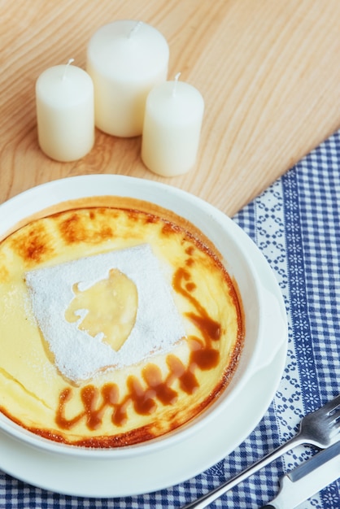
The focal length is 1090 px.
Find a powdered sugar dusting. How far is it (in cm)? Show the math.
Location: (84, 345)
Edges: (35, 315), (176, 309)
Span in pixels = sqrt((176 - 35)**2 + (315 - 309)**2) = 141 px
True span ~ 8.5 cm
Distance = focal length * true span / span in pixels = 1090 * 8.5 / 141 = 65.7 cm
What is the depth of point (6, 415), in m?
0.613
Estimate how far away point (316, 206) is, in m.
0.794
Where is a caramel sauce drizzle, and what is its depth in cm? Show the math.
Location: (151, 371)
Edges: (63, 428), (215, 321)
Span in pixels = sqrt((215 - 63)**2 + (428 - 321)**2) = 186 px
True span ~ 10.8 cm
Distance = focal length * true span / span in pixels = 1090 * 10.8 / 186 = 63.3 cm
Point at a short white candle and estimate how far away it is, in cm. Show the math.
Location: (125, 73)
Edges: (115, 135), (132, 20)
Span in pixels = sqrt((132 - 115)**2 + (135 - 20)**2) = 116 px
True span ~ 8.4 cm
Distance = focal length * true span / span in pixels = 1090 * 8.4 / 116 = 78.9 cm
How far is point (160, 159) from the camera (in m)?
0.786
